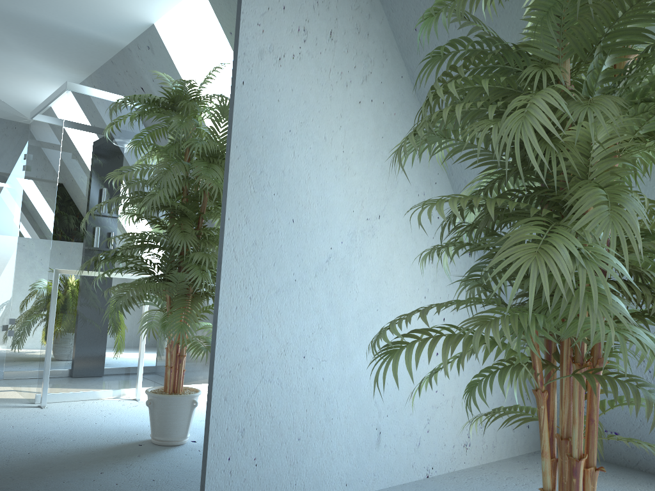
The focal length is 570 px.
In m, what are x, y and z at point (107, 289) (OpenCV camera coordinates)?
(-0.67, 0.13, 1.71)

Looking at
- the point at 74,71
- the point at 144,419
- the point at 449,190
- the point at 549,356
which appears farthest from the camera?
the point at 449,190

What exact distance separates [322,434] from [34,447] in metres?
1.03

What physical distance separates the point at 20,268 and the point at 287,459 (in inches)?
45.1

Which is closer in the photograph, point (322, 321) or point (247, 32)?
point (247, 32)

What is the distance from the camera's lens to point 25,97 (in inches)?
62.3

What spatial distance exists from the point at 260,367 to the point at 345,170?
86cm

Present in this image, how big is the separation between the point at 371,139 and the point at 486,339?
4.86 ft

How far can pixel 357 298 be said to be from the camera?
7.69ft

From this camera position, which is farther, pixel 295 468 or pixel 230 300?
pixel 295 468

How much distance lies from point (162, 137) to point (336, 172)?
731mm

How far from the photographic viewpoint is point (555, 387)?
1.39 meters

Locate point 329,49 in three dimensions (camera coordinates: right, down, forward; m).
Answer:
(0.01, -0.79, 2.28)

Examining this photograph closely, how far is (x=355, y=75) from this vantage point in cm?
237

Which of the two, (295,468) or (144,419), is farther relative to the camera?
(295,468)

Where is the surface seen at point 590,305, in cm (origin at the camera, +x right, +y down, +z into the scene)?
(45, 10, 96)

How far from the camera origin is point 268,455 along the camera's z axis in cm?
205

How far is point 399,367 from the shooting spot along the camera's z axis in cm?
249

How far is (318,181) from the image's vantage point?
2.23m

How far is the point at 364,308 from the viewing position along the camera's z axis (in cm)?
237

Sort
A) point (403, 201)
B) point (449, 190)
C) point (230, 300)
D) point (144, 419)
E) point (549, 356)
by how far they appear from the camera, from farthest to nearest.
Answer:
point (449, 190)
point (403, 201)
point (230, 300)
point (144, 419)
point (549, 356)

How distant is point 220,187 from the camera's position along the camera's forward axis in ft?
6.45

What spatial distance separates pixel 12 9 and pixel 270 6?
2.90 feet
